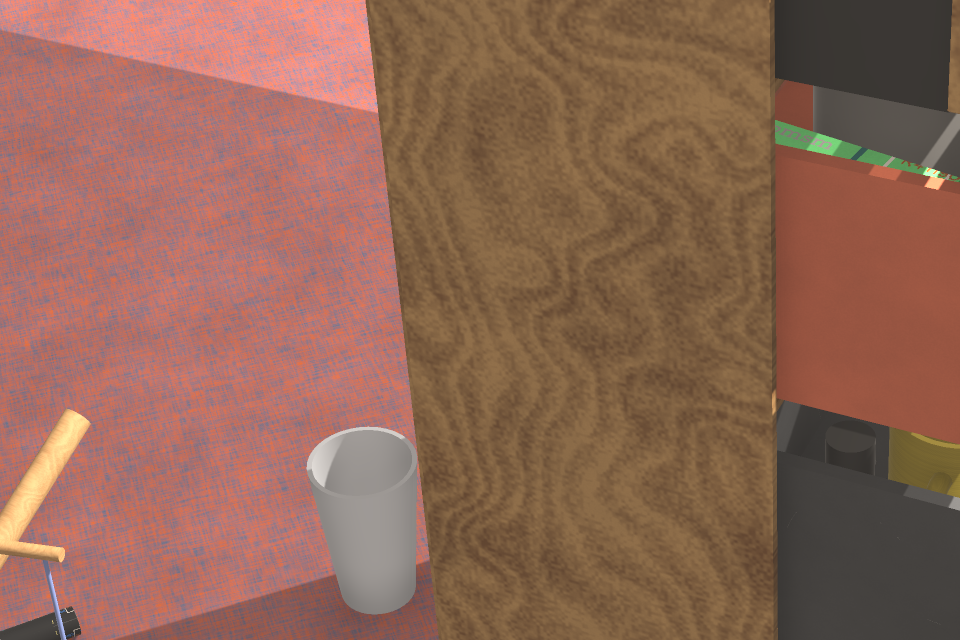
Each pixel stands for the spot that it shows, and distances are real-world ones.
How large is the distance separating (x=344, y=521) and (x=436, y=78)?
44.6 cm

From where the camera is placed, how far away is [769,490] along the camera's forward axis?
119.1 centimetres

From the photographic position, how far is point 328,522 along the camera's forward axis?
153.2 cm

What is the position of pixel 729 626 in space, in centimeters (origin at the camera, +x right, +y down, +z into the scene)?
(12.0, 14.8, 125.6)

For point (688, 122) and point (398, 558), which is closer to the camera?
point (688, 122)

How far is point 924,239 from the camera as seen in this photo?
107.9 cm

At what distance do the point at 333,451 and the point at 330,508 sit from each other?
0.155 ft

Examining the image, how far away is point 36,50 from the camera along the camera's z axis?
2131mm

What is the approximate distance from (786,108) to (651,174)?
0.26 m

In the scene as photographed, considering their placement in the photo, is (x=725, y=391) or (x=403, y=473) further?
(x=403, y=473)

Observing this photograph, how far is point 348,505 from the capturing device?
1.51 meters

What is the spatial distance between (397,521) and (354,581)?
0.180 ft

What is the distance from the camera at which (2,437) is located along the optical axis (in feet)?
5.69

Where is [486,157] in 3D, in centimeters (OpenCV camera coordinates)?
(0.3, -7.2, 115.2)

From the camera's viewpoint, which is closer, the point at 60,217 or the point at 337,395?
the point at 337,395

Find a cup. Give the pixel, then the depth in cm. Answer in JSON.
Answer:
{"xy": [368, 514], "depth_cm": 151.4}

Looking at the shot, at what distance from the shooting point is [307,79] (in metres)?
2.06

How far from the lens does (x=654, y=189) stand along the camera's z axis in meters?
1.12
